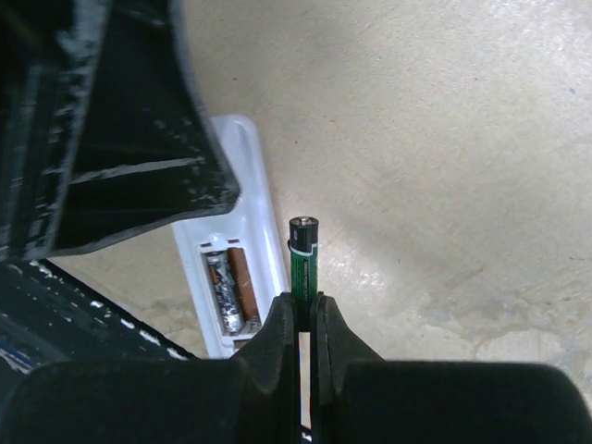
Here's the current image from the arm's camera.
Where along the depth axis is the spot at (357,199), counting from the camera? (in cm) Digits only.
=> 19.6
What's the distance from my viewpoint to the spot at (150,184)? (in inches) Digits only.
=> 5.1
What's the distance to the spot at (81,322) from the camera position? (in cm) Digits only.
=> 23.4
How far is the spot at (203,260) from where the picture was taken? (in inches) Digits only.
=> 7.8
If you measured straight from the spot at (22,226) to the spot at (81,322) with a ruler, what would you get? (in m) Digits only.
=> 0.165
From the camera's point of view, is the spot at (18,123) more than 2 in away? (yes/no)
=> yes
